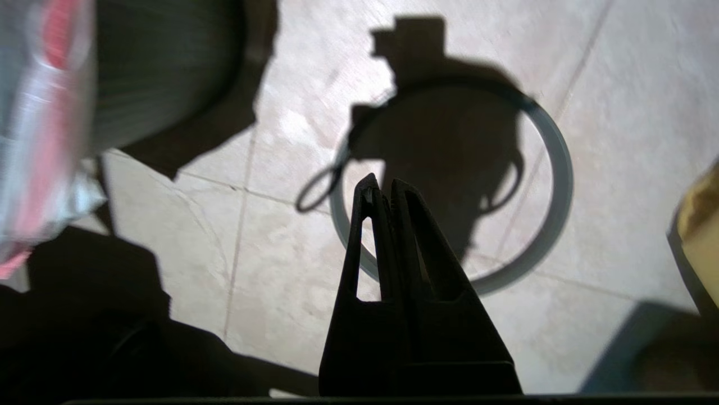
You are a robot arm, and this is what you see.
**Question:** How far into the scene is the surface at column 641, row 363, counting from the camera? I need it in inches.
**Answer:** The distance between the lens and the surface at column 641, row 363 is 17.4 in.

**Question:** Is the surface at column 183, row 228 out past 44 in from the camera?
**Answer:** no

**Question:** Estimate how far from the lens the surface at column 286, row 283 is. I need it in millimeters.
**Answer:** The surface at column 286, row 283 sits 476 mm from the camera.

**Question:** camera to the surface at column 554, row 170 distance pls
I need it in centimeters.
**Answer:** Along the camera's viewing axis, the surface at column 554, row 170 is 38.2 cm out.

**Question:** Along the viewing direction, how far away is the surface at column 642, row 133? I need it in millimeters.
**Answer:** From where the picture was taken, the surface at column 642, row 133 is about 361 mm away.

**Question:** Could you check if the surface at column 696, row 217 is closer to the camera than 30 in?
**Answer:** yes

